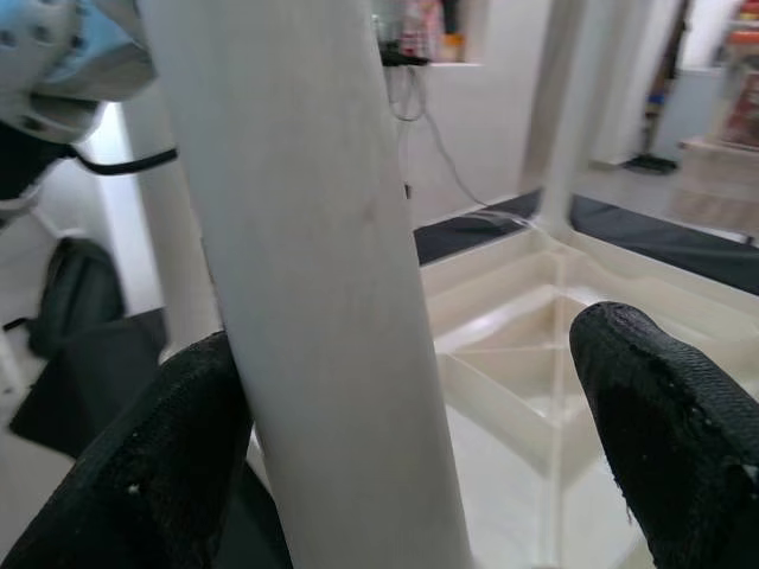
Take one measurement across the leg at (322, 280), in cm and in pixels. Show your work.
Physical size ≈ 3.4 cm
Edges: (218, 302), (417, 261)
Size in pixels = √((417 − 218)² + (302 − 261)²) = 203 px
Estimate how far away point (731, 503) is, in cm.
5.7
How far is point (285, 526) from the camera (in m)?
0.090
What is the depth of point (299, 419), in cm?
7.8
